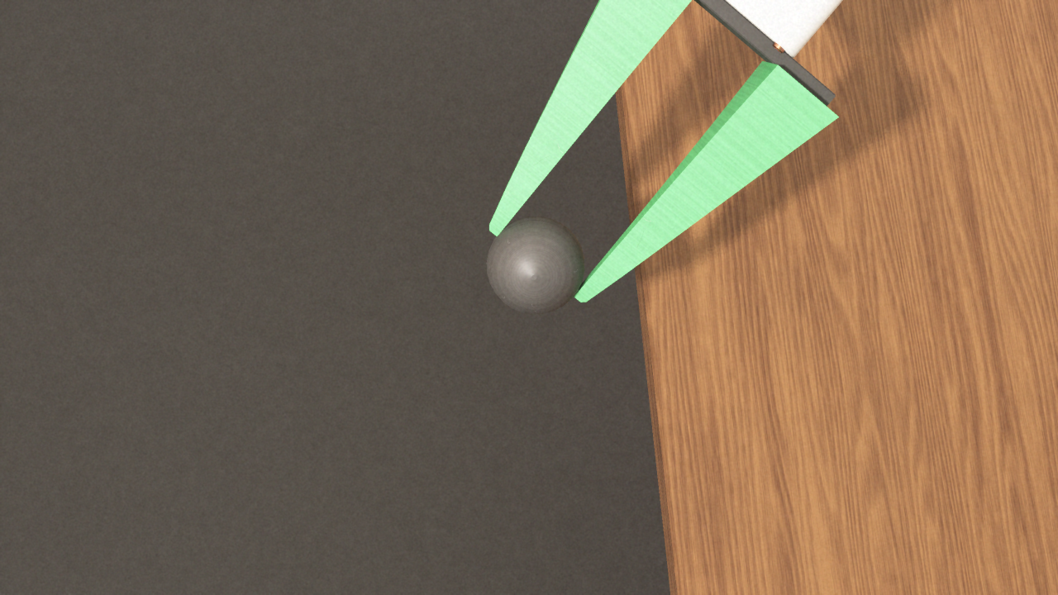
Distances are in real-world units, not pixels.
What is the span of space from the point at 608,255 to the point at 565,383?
77.0 centimetres

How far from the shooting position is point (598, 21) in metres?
0.39

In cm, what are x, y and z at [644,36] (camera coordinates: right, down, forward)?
(4.3, -9.7, 39.0)

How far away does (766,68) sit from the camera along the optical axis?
15.77 inches

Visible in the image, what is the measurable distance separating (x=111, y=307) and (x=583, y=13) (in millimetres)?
652

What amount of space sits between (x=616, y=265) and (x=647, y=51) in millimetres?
85

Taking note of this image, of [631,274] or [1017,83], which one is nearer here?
[1017,83]

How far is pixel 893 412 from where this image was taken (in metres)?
0.56

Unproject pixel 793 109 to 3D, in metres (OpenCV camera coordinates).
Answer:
(0.099, -0.070, 0.392)

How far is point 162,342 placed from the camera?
3.889 feet

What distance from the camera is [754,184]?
58.1cm

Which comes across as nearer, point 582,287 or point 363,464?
point 582,287

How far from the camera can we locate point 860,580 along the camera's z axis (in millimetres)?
538

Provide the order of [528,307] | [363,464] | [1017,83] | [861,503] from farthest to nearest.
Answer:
[363,464], [1017,83], [861,503], [528,307]

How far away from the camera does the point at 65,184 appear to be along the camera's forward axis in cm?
122.1

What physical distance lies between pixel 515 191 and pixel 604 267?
0.05 m

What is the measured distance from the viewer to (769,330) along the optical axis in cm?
56.4
